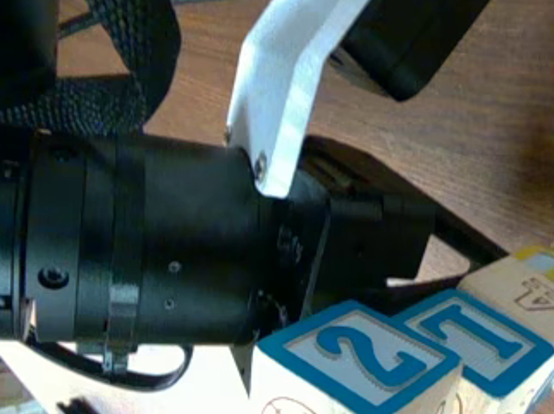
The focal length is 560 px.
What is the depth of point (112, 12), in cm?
10.7
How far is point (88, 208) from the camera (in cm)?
12.5
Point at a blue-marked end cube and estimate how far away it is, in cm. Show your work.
Pixel: (355, 354)
Opposite edges: (291, 324), (423, 392)
Size in pixels = √((423 - 291)² + (392 - 324)²) = 148 px
True size ≈ 2.9 cm
Distance from the camera = focal length × true size / size in pixels = 560 × 2.9 / 148 = 11.0 cm
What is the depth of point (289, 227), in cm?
13.5
